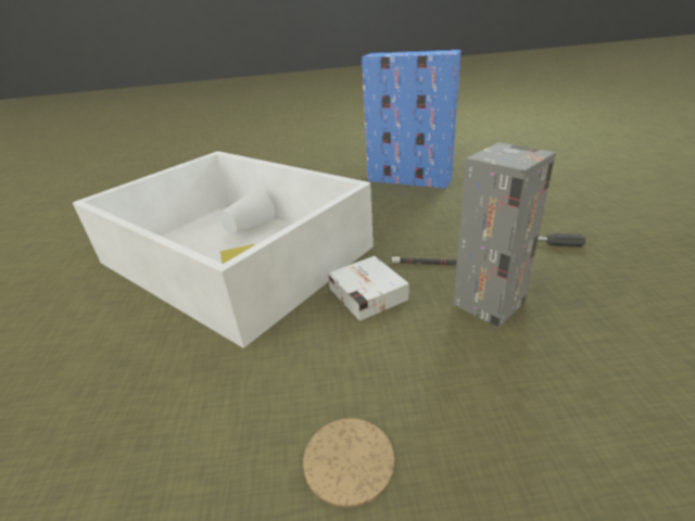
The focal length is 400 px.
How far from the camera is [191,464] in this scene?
0.392 metres

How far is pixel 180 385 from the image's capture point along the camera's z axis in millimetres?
477

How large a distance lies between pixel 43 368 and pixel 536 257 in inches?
28.50

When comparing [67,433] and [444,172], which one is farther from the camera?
[444,172]

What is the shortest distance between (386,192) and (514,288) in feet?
1.535

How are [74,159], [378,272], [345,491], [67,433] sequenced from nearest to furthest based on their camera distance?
[345,491] → [67,433] → [378,272] → [74,159]

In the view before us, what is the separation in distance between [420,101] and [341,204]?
37.5cm

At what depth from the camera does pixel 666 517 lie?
12.74 inches

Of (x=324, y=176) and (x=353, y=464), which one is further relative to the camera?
(x=324, y=176)

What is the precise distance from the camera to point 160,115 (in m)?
1.870

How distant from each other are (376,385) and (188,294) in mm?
286

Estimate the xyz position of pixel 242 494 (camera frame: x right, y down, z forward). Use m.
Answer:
(-0.095, 0.211, 0.364)

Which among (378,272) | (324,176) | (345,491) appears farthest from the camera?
(324,176)

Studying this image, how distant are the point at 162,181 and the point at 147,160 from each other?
59.2 centimetres

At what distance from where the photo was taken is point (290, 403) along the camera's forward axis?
0.444 metres

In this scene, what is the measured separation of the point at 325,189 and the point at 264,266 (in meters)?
0.246

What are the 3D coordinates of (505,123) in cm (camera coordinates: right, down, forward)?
(52.5, -45.6, 133.7)

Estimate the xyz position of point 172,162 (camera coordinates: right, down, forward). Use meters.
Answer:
(-0.539, -0.302, 1.237)

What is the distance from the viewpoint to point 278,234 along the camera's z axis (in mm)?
525

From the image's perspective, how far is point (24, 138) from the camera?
1.670 m

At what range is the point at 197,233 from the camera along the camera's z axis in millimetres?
805

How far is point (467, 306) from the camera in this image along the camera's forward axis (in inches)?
21.52

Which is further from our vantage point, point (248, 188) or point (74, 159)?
point (74, 159)
